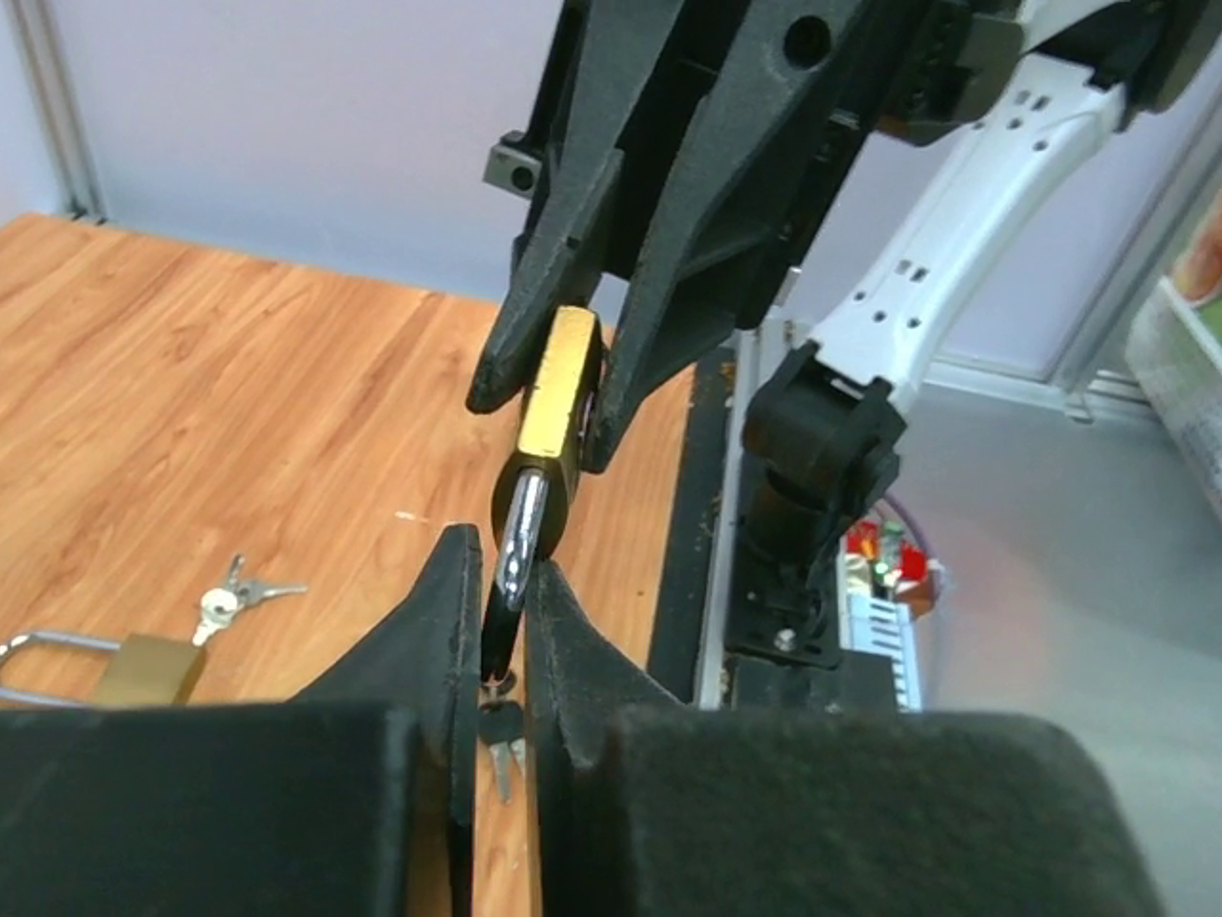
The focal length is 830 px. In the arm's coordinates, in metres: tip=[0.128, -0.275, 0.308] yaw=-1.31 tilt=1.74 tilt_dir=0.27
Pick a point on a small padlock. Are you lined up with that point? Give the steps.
Small padlock: at (151, 673)
Spot straight below the gripper: (514, 569)
Offset right in the image ≈ -0.191 m
Offset up in the image ≈ 0.163 m (measured in the arm's xy plane; from this camera angle, the point appears below the landing spot)
Image right, in the arm's axes = (cos(yaw), sin(yaw)) = (cos(-1.31), sin(-1.31)) = (0.258, -0.966)
Image up, in the arm's axes = (-sin(yaw), cos(yaw)) = (0.966, 0.258)
Move = offset right × image right + offset up × image up = -0.191 × (0.258, -0.966) + 0.163 × (0.966, 0.258) = (0.108, 0.227) m
Goal = tip + move = (0.128, -0.275) + (0.108, 0.227) = (0.236, -0.048) m
Length of the move = √(0.108² + 0.227²) = 0.251 m
Lined up (within 0.02 m)? 0.251 ≥ 0.02, so no
